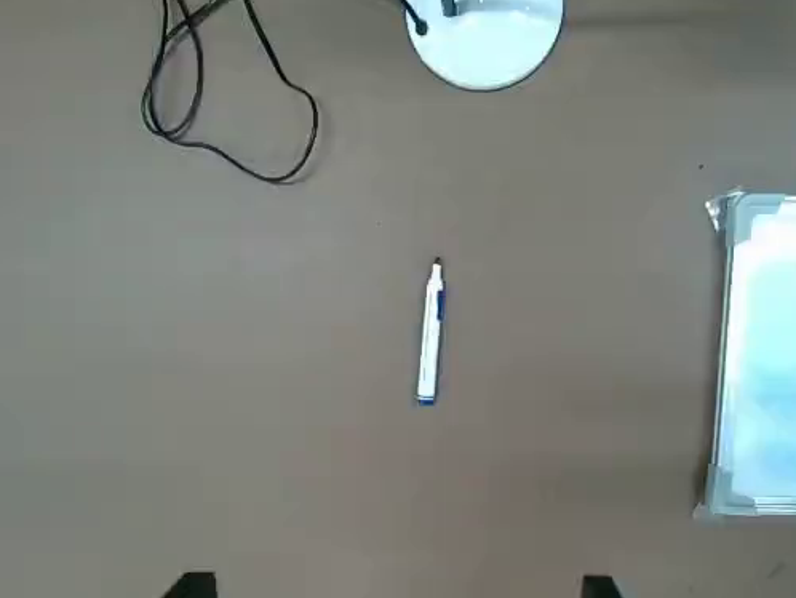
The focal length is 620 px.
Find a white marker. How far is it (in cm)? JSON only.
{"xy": [435, 287], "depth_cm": 57.7}
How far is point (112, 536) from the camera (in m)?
0.62
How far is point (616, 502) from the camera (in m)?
0.60
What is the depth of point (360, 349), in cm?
59.1
